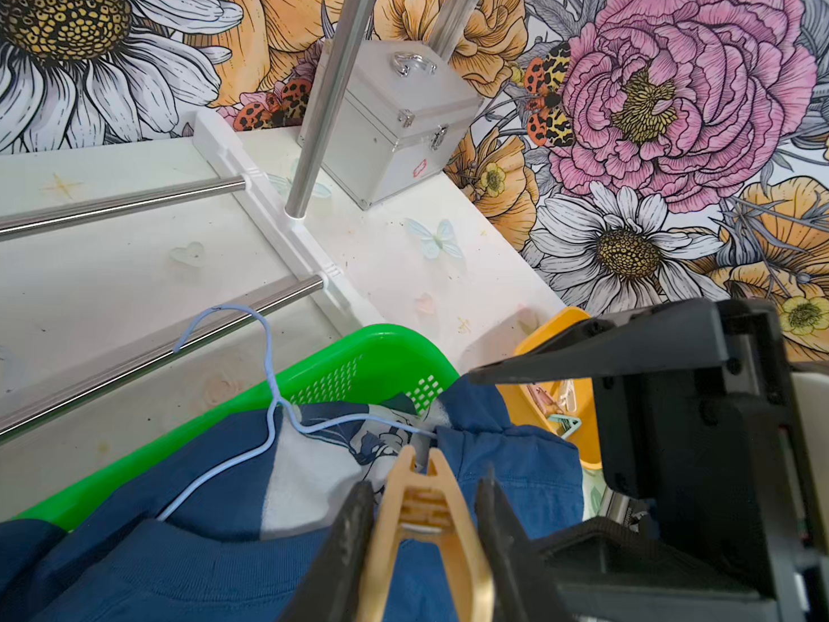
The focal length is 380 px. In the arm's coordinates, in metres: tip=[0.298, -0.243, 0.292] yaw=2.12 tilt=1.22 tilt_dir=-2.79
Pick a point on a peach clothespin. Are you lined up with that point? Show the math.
Peach clothespin: pixel (426, 523)
Going straight down, the gripper lands at: (429, 504)
Error right in the image: about -0.003 m
Error up in the image: about -0.005 m
Image right, in the arm's axes = (cos(yaw), sin(yaw)) = (cos(2.12), sin(2.12)) = (-0.522, 0.853)
Image up, in the arm's axes = (-sin(yaw), cos(yaw)) = (-0.853, -0.522)
Move = error right * image right + error up * image up = -0.003 * (-0.522, 0.853) + (-0.005) * (-0.853, -0.522) = (0.006, 0.000) m
Target = tip + move = (0.298, -0.243) + (0.006, 0.000) = (0.304, -0.243) m
Distance to move = sqrt(0.006^2 + 0.000^2) = 0.006 m
Lined up (within 0.02 m)? 0.006 < 0.02, so yes
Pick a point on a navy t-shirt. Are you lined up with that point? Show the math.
Navy t-shirt: pixel (144, 583)
Going straight down, the gripper lands at: (429, 504)
Error right in the image: about -0.064 m
Error up in the image: about -0.007 m
Image right, in the arm's axes = (cos(yaw), sin(yaw)) = (cos(2.12), sin(2.12)) = (-0.522, 0.853)
Image up, in the arm's axes = (-sin(yaw), cos(yaw)) = (-0.853, -0.522)
Move = error right * image right + error up * image up = -0.064 * (-0.522, 0.853) + (-0.007) * (-0.853, -0.522) = (0.039, -0.051) m
Target = tip + move = (0.298, -0.243) + (0.039, -0.051) = (0.337, -0.294) m
Distance to move = sqrt(0.039^2 + (-0.051)^2) = 0.064 m
Lined up (within 0.02 m)? 0.064 >= 0.02, so no
